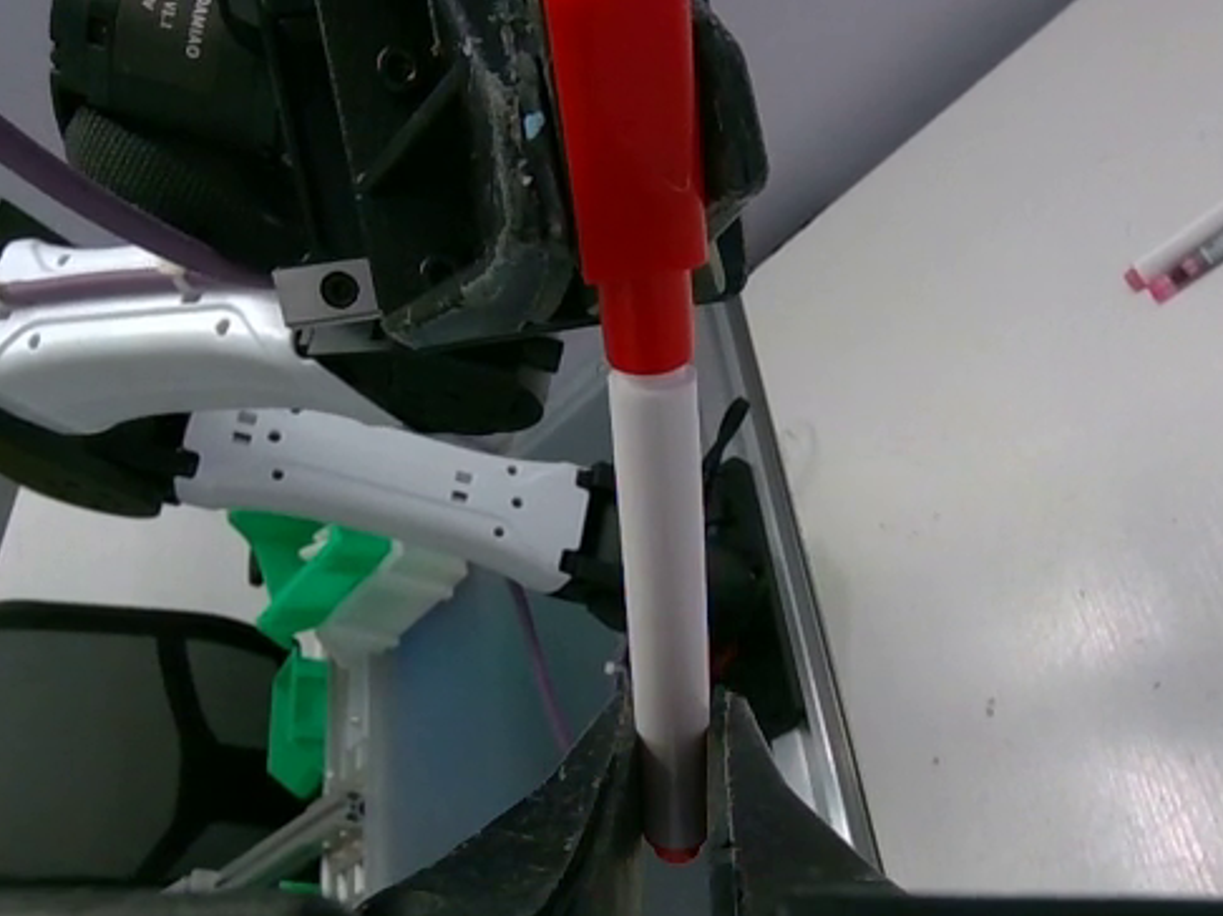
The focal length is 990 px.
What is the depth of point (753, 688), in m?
0.609
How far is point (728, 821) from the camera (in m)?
0.094
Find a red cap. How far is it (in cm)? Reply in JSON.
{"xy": [620, 44], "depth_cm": 7.8}
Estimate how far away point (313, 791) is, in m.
1.368
